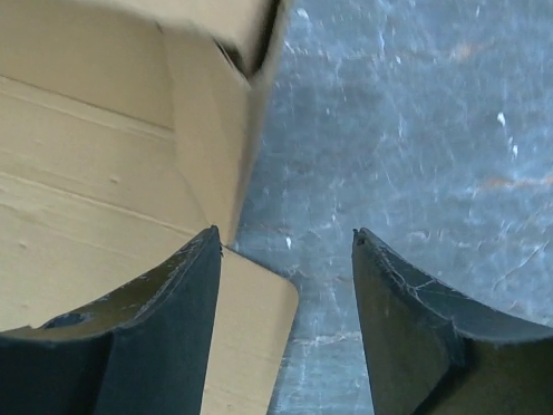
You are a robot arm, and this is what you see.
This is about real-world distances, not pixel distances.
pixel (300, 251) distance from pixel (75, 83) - 17.1 centimetres.
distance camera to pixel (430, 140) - 29.5 centimetres.
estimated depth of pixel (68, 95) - 27.5 centimetres.
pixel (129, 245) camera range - 26.5 centimetres.
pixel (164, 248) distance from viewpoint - 26.7 centimetres.
